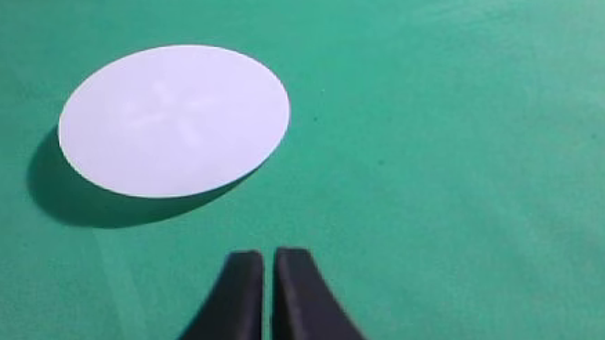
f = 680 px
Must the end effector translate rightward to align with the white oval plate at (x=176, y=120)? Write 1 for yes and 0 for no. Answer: 0
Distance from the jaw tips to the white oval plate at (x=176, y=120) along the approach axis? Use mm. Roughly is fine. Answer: 224 millimetres
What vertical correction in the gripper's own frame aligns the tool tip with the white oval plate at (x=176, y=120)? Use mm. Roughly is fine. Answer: down by 51 millimetres
